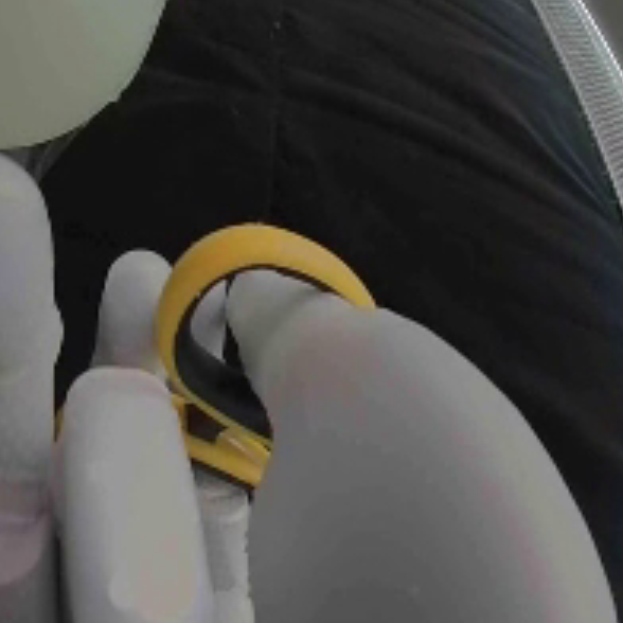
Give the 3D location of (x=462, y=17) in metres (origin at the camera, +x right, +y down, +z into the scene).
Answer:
(0.577, -0.903, 1.460)

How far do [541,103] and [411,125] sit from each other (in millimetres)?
733

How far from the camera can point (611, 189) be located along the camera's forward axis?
4.584ft

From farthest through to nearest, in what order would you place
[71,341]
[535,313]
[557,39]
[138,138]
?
[557,39] → [535,313] → [138,138] → [71,341]

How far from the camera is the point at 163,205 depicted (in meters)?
0.75

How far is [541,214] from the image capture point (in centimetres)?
117.1

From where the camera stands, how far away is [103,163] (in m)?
0.74

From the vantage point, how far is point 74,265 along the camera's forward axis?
2.126 feet

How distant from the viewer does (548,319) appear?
102.2 cm

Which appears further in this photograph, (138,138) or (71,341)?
(138,138)

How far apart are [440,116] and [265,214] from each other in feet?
2.08

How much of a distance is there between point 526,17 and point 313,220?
164.1 centimetres

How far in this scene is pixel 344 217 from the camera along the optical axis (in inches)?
35.04

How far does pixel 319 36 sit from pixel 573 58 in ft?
4.02

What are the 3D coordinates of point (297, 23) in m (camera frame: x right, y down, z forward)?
(-0.031, -0.637, 1.095)

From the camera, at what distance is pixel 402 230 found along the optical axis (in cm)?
93.6

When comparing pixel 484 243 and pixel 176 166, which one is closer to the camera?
pixel 176 166

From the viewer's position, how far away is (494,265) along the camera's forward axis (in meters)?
1.01

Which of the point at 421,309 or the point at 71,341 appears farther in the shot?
the point at 421,309

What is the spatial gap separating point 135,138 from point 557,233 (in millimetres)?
1150

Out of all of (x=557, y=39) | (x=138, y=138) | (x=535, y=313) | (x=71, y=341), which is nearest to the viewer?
(x=71, y=341)

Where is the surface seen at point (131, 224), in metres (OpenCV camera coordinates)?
(-0.315, -0.130, 0.714)

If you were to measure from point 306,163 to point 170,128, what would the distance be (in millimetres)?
292
